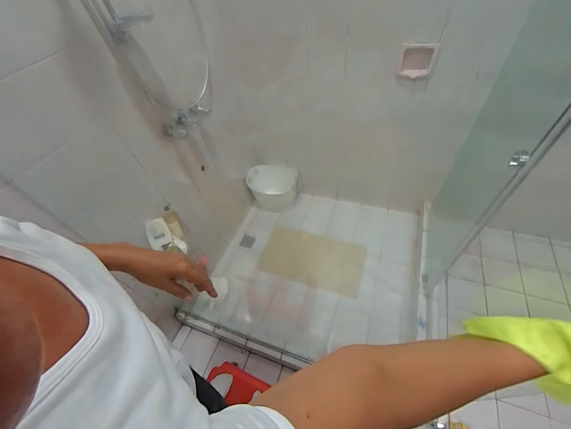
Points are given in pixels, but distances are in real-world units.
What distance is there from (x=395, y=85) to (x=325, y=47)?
436 mm

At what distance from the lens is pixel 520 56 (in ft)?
3.592

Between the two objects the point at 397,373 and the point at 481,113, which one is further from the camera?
the point at 481,113

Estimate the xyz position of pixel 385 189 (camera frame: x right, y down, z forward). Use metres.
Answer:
(0.790, -0.200, 1.999)

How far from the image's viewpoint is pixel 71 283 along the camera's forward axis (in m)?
0.225

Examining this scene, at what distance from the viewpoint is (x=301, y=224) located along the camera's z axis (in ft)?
6.841

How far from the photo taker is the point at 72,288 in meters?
0.222

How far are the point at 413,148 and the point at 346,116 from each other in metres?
0.504

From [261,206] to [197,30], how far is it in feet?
4.418

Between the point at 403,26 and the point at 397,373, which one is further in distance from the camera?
the point at 403,26

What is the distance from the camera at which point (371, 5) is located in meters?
1.171

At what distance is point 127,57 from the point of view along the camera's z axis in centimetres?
92.7

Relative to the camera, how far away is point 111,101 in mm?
902

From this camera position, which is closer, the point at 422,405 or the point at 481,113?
the point at 422,405

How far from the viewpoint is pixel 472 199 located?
65.84 inches

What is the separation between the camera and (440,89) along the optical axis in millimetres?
1366

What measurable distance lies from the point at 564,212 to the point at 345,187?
1.371 metres

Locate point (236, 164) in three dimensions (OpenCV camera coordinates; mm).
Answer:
(-400, -403, 2052)

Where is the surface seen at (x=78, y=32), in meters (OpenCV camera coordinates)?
(-0.639, -0.560, 0.776)

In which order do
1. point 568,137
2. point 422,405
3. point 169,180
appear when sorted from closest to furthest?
point 422,405 → point 169,180 → point 568,137

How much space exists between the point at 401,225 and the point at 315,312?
0.926 m

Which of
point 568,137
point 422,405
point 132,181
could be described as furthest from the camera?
point 568,137

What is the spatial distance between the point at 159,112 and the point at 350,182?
1461mm
